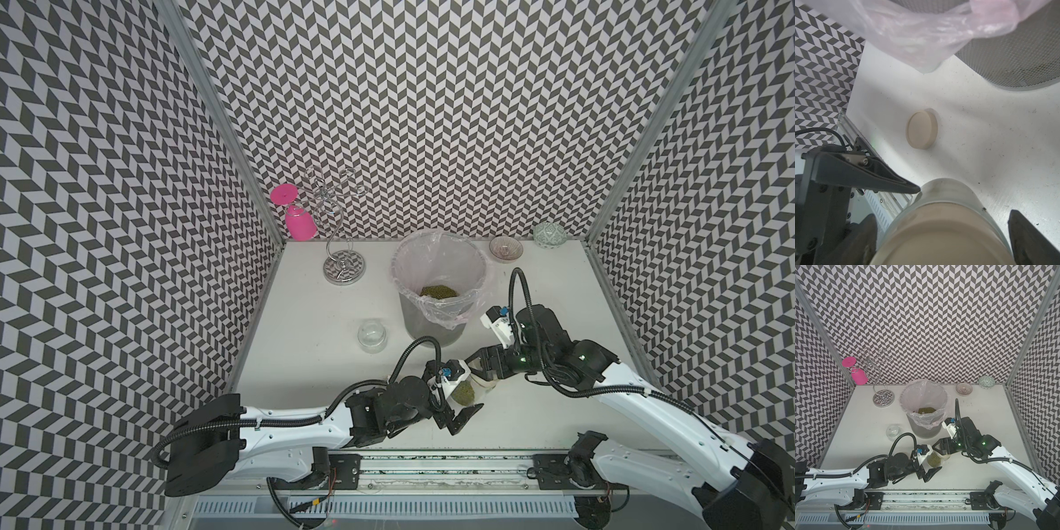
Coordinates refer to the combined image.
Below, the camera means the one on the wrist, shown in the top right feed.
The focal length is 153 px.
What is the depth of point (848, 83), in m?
0.618
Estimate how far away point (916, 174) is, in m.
0.335
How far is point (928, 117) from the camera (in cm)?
31.7
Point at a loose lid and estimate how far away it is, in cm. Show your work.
Position in the image: (922, 129)
Edge pixels: (922, 110), (922, 149)
Size in pixels = 149 - 110 = 39 px
Real size: about 7.9 cm
Distance = focal length * real size / size in pixels = 153 * 7.9 / 39 = 31.0 cm
